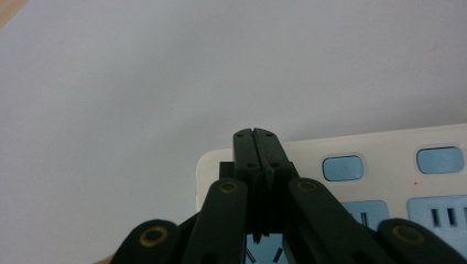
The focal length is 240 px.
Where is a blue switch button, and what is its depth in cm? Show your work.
Pixel: (343, 167)
Opposite edges: (322, 170), (362, 166)
Span in the image = sqrt((362 - 322)^2 + (170 - 166)^2) = 40 px
Physical span: about 1.8 cm
Depth = focal length * physical span / span in the image = 240 * 1.8 / 40 = 10.8 cm
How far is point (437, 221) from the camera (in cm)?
10.6
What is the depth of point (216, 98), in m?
0.16
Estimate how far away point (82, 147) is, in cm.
17.6
